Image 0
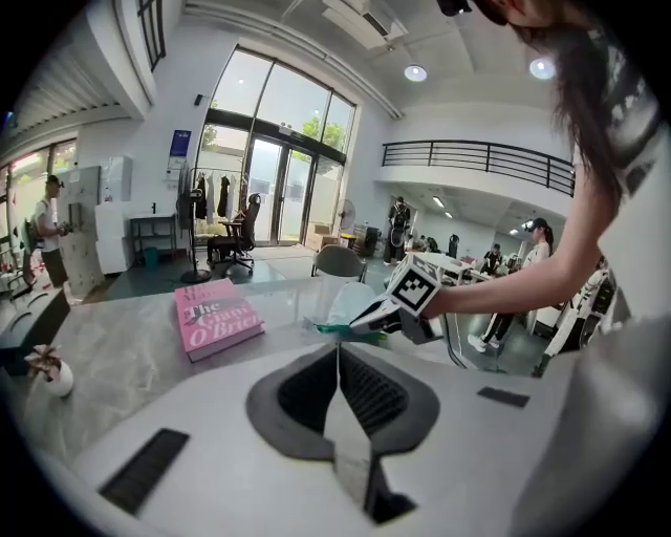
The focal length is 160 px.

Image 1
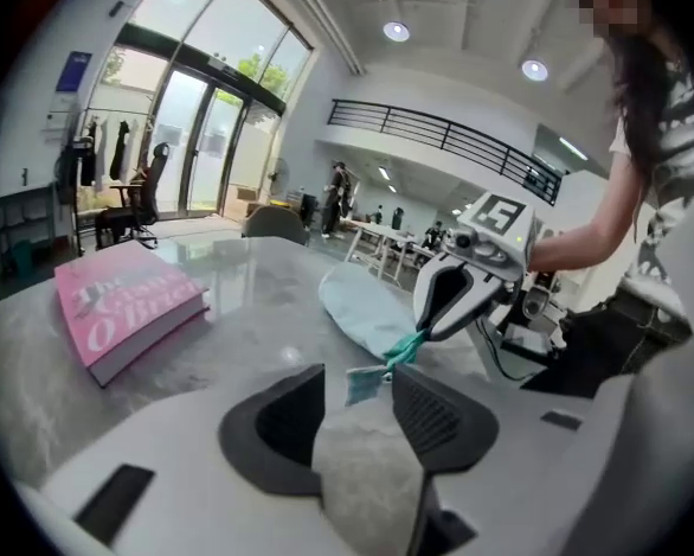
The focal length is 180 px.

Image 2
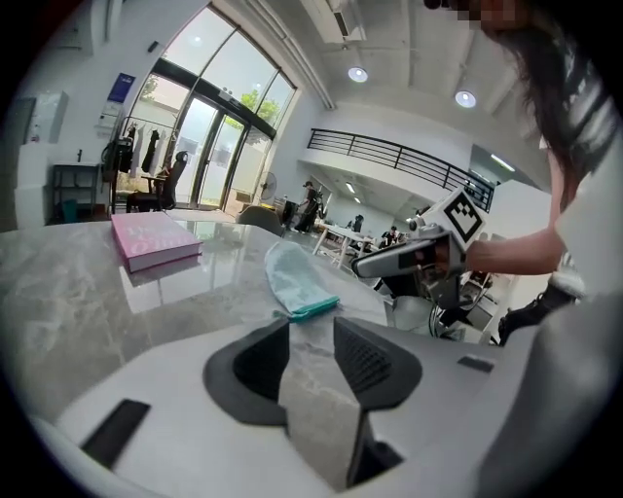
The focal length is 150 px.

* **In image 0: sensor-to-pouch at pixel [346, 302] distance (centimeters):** 42
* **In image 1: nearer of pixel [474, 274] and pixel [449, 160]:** pixel [474, 274]
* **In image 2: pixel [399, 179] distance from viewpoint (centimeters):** 347
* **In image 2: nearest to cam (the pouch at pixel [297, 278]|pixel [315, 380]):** pixel [315, 380]
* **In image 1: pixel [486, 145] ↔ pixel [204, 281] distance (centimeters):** 511
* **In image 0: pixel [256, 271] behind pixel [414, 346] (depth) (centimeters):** 191
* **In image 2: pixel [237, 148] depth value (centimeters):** 298
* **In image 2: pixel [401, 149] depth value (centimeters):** 332
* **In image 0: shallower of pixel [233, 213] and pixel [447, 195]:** pixel [233, 213]
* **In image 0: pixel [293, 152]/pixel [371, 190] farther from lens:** pixel [371, 190]
